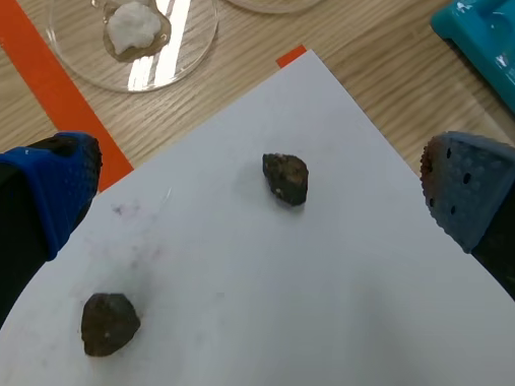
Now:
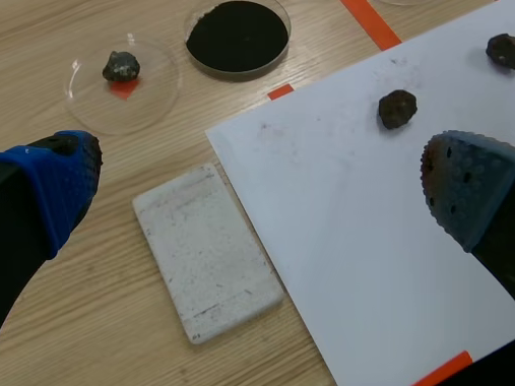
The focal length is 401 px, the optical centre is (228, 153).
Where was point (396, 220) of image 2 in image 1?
out of view
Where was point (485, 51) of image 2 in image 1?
[262, 169]
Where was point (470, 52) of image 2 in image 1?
[242, 173]
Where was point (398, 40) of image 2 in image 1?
[128, 164]
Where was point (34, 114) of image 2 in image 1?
out of view
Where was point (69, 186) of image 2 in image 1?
on the gripper
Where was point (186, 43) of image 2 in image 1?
out of view
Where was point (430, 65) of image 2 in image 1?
[176, 209]
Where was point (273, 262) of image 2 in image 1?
out of view
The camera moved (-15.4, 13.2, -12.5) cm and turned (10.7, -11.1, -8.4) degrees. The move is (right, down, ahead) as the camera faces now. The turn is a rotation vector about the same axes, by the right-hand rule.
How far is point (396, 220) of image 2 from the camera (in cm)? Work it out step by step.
Same point in image 1: out of view, so can't triangulate
Estimated depth: about 26.4 cm
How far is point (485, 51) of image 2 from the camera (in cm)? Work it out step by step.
Same point in image 1: (262, 169)
Lens distortion: small
Corrected for the turn = (262, 169) rotated by (-10.7, 11.1, 8.4) degrees = (336, 259)
Parallax in y = 259 - 51 = 208 px
Pixels from centre = 259 - 153 = 106 px
Depth = (focal length * move down - pixels from centre * move ahead) / parallax = (401 * 13.2 - 106 * (-12.5)) / 208 = (5293.2 - (-1325)) / 208 = 6618.2 / 208 = 31.8 cm
